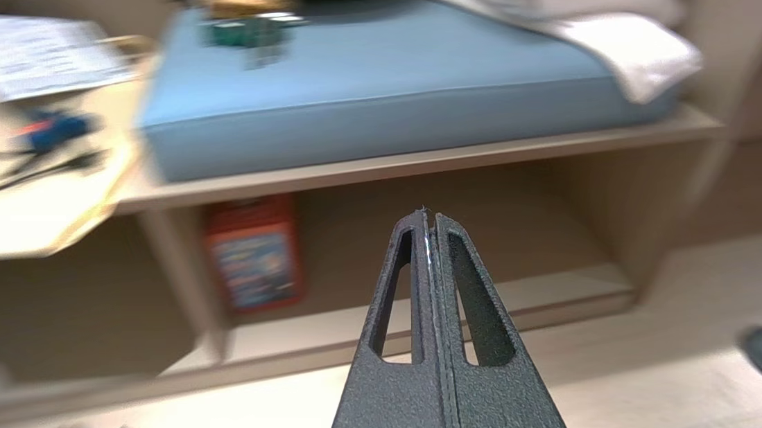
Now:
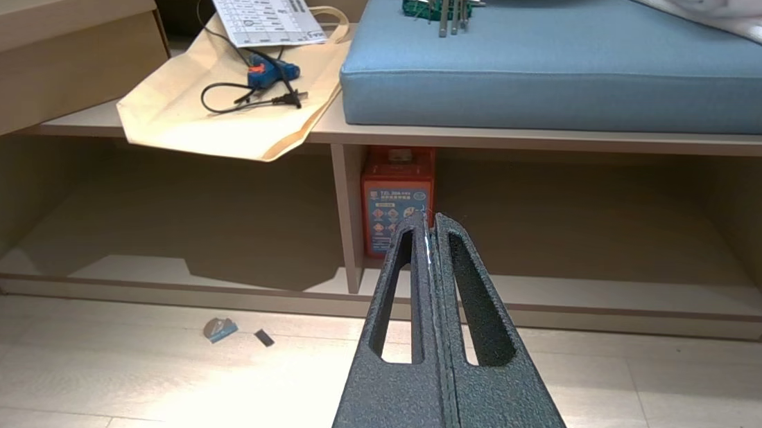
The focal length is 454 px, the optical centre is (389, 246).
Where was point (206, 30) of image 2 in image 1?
out of view
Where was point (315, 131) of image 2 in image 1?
[124, 198]
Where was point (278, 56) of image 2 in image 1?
[72, 104]
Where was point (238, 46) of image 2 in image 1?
[13, 98]
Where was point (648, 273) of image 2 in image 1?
[521, 269]
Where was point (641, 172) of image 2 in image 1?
[498, 167]
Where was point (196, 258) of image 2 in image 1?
[17, 361]
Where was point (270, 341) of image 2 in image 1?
out of view
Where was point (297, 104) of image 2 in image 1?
[100, 166]
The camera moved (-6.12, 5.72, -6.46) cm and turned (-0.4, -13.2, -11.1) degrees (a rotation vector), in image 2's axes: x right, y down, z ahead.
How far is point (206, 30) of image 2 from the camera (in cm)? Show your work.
Same point in image 1: out of view, so can't triangulate
Depth by eye ≈ 81.9 cm
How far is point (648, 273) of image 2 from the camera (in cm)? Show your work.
Same point in image 1: (521, 269)
Lens distortion: small
With the camera's turn undone = (521, 269) rotated by (0.4, 13.2, 11.1) degrees = (636, 306)
Parallax in y = 306 - 273 = 33 px
Pixels from centre = 306 - 246 = 60 px
Depth = (focal length · move down - pixels from centre · move ahead) / parallax = (454 · 5.72 - 60 · (-6.46)) / 33 = (2596.88 - (-387.6)) / 33 = 2984.48 / 33 = 90.4 cm
